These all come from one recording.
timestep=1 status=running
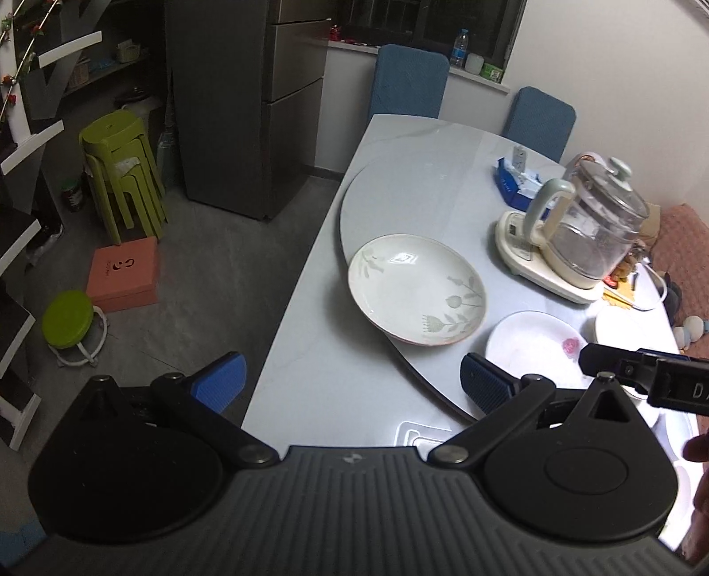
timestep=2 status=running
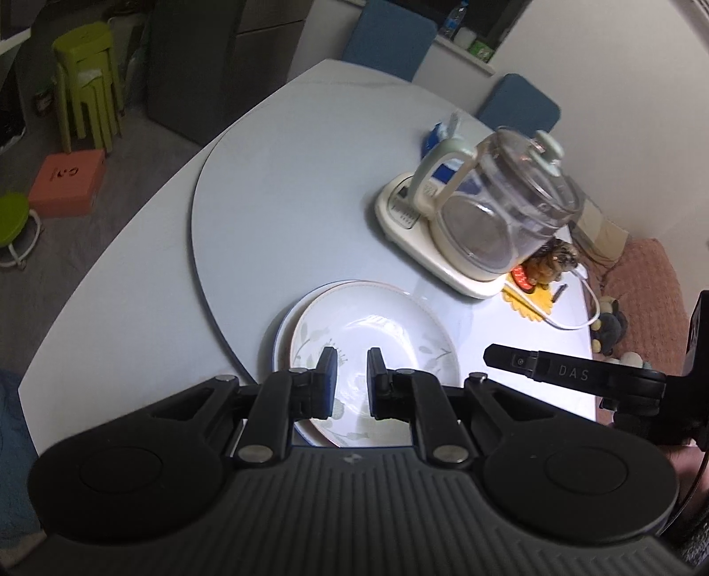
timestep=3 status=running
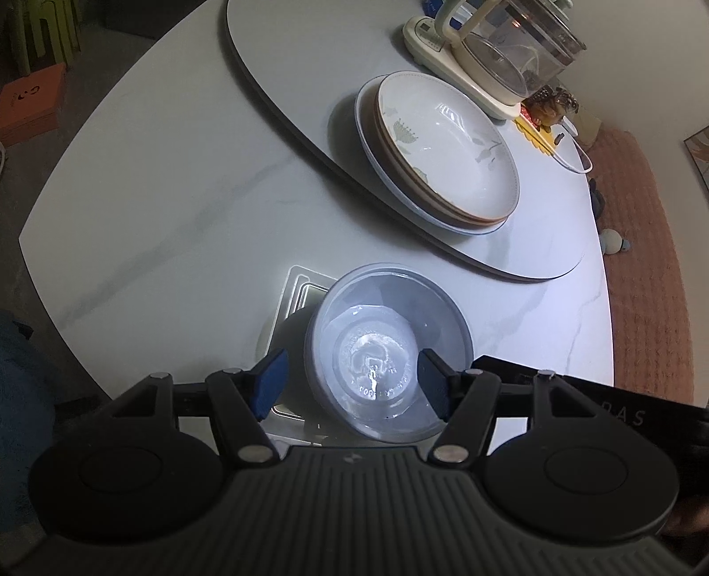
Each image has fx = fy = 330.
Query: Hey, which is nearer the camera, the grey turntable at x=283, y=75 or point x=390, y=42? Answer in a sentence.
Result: The grey turntable at x=283, y=75 is nearer the lens.
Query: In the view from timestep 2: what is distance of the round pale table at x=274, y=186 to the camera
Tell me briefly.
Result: Around 0.45 m.
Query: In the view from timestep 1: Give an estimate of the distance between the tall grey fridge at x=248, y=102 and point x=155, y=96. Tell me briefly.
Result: Roughly 1.08 m in a straight line.
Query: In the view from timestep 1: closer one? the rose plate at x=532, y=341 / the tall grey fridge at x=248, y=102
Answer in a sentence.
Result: The rose plate is closer to the camera.
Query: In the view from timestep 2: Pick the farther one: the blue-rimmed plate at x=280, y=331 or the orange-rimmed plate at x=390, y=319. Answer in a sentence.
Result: The orange-rimmed plate is further away.
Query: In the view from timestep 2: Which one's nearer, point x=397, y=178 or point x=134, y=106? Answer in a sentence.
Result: Point x=397, y=178 is the nearer one.
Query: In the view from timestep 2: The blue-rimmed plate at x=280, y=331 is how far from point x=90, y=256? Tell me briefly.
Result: roughly 1.22 m
